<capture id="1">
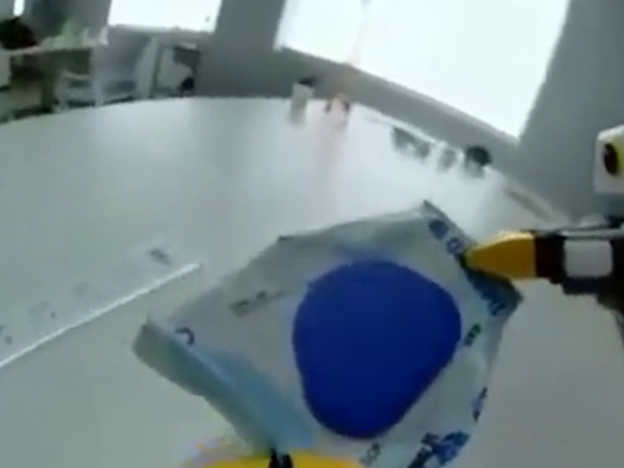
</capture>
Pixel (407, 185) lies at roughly 78.5 centimeters from the camera.
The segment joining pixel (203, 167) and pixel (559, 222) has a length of 127.0 centimeters.
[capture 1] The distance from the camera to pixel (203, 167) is 55.0 centimeters.
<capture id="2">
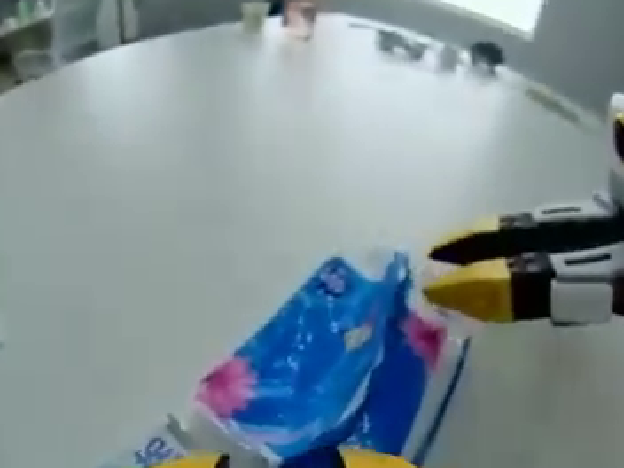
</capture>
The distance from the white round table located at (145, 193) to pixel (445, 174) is 29.9 centimeters.
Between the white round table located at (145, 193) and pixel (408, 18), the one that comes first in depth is the white round table located at (145, 193).
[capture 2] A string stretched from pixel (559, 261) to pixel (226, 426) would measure 17.3 centimeters.
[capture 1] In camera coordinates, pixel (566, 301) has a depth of 57.4 centimeters.
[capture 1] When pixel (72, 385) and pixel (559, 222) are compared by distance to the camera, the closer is pixel (72, 385).
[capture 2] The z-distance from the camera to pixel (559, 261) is 15.4 centimeters.
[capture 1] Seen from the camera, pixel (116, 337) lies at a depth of 23.7 centimeters.
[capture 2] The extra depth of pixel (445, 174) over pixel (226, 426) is 24.6 centimeters.
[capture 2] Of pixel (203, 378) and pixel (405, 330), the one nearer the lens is pixel (203, 378).
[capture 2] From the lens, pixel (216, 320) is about 20.9 centimeters away.
